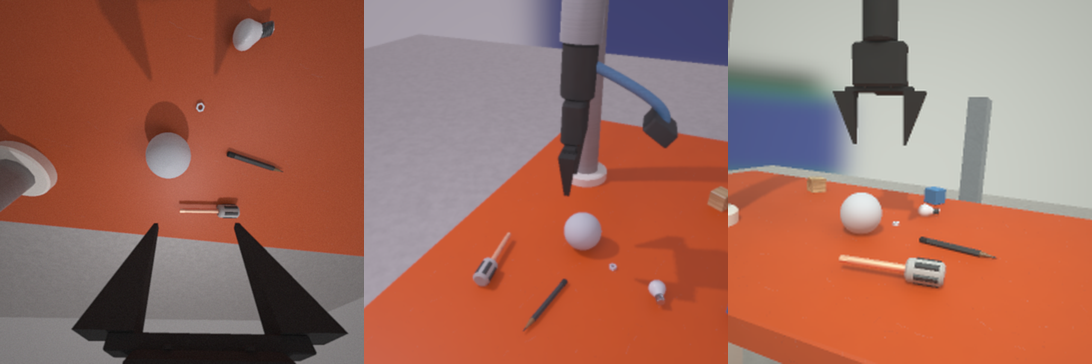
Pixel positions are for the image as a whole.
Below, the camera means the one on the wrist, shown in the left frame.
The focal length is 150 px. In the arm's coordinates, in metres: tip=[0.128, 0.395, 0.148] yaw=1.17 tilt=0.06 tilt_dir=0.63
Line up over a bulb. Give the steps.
Bulb: pixel (250, 33)
Going straight down, the gripper lands at: (186, 157)
Offset right in the image ≈ 0.060 m
Offset up in the image ≈ 0.140 m
Image right, in the arm's axes = (cos(yaw), sin(yaw)) = (cos(1.17), sin(1.17)) = (0.390, 0.921)
Image up, in the arm's axes = (-sin(yaw), cos(yaw)) = (-0.921, 0.390)
Move = offset right * image right + offset up * image up = 0.060 * (0.390, 0.921) + 0.140 * (-0.921, 0.390) = (-0.106, 0.110) m
Target = tip + move = (0.128, 0.395) + (-0.106, 0.110) = (0.022, 0.505) m
Distance to move = sqrt((-0.106)^2 + 0.110^2) = 0.153 m
Lined up before moving (within 0.02 m)? 0.153 >= 0.02, so no
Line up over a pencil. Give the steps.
Pencil: pixel (252, 161)
Going straight down, the gripper lands at: (186, 157)
Offset right in the image ≈ 0.106 m
Offset up in the image ≈ -0.007 m
Image right, in the arm's axes = (cos(yaw), sin(yaw)) = (cos(1.17), sin(1.17)) = (0.390, 0.921)
Image up, in the arm's axes = (-sin(yaw), cos(yaw)) = (-0.921, 0.390)
Move = offset right * image right + offset up * image up = 0.106 * (0.390, 0.921) + (-0.007) * (-0.921, 0.390) = (0.048, 0.095) m
Target = tip + move = (0.128, 0.395) + (0.048, 0.095) = (0.176, 0.490) m
Distance to move = sqrt(0.048^2 + 0.095^2) = 0.106 m
Lined up before moving (within 0.02 m)? 0.106 >= 0.02, so no
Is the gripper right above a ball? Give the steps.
Ball: pixel (168, 155)
Going straight down, the gripper lands at: (186, 157)
Offset right in the image ≈ -0.025 m
Offset up in the image ≈ 0.032 m
Image right, in the arm's axes = (cos(yaw), sin(yaw)) = (cos(1.17), sin(1.17)) = (0.390, 0.921)
Image up, in the arm's axes = (-sin(yaw), cos(yaw)) = (-0.921, 0.390)
Move = offset right * image right + offset up * image up = -0.025 * (0.390, 0.921) + 0.032 * (-0.921, 0.390) = (-0.039, -0.011) m
Target = tip + move = (0.128, 0.395) + (-0.039, -0.011) = (0.089, 0.384) m
Distance to move = sqrt((-0.039)^2 + (-0.011)^2) = 0.041 m
Lined up (within 0.02 m)? 0.041 >= 0.02, so no
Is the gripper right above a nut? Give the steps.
Nut: pixel (202, 108)
Going straight down, the gripper lands at: (186, 157)
Offset right in the image ≈ 0.021 m
Offset up in the image ≈ 0.072 m
Image right, in the arm's axes = (cos(yaw), sin(yaw)) = (cos(1.17), sin(1.17)) = (0.390, 0.921)
Image up, in the arm's axes = (-sin(yaw), cos(yaw)) = (-0.921, 0.390)
Move = offset right * image right + offset up * image up = 0.021 * (0.390, 0.921) + 0.072 * (-0.921, 0.390) = (-0.058, 0.047) m
Target = tip + move = (0.128, 0.395) + (-0.058, 0.047) = (0.070, 0.442) m
Distance to move = sqrt((-0.058)^2 + 0.047^2) = 0.075 m
Lined up (within 0.02 m)? 0.075 >= 0.02, so no
